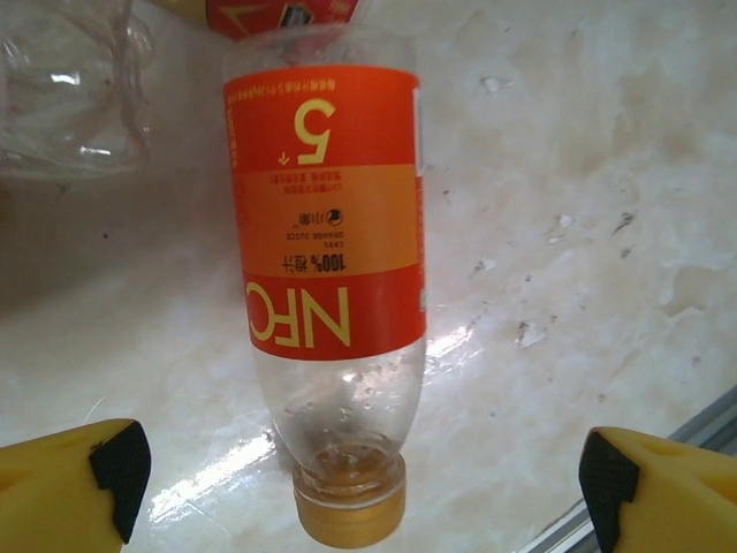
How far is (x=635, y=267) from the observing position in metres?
0.23

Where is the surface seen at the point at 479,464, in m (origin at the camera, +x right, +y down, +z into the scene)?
(0.056, 0.087, 0.213)

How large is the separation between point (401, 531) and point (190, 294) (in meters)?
0.14

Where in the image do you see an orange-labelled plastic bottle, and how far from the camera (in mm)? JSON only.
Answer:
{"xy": [328, 207], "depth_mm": 115}

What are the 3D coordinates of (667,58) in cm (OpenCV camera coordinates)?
(15.6, -11.3, 22.8)

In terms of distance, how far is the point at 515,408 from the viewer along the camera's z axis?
217 millimetres

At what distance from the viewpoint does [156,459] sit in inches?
6.45

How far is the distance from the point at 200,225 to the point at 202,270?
0.02 metres

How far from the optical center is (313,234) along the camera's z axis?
0.12 metres

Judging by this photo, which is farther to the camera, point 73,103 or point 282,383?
point 282,383

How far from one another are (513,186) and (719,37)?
15.3 cm

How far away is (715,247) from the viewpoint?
254 mm

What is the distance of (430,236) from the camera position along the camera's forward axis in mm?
192

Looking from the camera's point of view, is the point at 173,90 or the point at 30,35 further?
the point at 173,90

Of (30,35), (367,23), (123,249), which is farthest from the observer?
(367,23)

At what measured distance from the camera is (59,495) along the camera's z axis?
0.07 meters

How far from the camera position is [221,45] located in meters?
0.16

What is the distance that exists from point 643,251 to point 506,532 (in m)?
0.16
